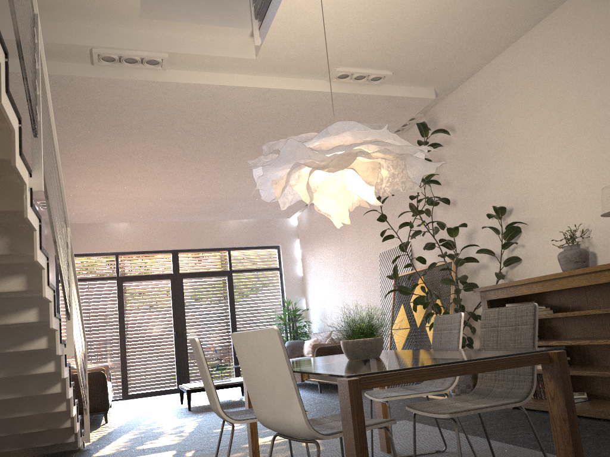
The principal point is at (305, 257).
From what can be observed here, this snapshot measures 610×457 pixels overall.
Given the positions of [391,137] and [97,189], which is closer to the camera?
[391,137]

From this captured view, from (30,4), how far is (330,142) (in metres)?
1.69

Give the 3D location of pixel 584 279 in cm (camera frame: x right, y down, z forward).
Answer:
(217, 17, 410)

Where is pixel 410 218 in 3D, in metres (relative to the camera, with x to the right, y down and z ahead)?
(1.46, -0.55, 7.29)

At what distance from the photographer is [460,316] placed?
3.28 meters

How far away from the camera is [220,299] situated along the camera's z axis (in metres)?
11.2

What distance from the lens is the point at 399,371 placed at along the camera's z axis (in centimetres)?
195

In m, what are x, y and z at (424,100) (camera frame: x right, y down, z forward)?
(1.38, -1.82, 6.11)

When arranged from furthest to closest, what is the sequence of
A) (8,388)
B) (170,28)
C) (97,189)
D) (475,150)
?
(97,189) → (475,150) → (170,28) → (8,388)

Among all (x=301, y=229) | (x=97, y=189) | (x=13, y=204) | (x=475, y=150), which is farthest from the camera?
(x=301, y=229)

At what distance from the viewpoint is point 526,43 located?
16.8 feet

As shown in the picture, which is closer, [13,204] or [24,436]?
[13,204]

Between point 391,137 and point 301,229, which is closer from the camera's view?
point 391,137

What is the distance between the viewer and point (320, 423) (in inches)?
97.8

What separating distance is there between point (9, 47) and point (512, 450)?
503 centimetres

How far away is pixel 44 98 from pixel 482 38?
4017 mm

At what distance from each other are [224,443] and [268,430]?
1.82 ft

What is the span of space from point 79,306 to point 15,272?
181cm

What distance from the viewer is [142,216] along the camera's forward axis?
32.9 ft

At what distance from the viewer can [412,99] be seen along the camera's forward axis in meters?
6.04

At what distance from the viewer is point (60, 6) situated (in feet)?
14.2

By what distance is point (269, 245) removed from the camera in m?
11.6

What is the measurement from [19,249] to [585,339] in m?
4.16
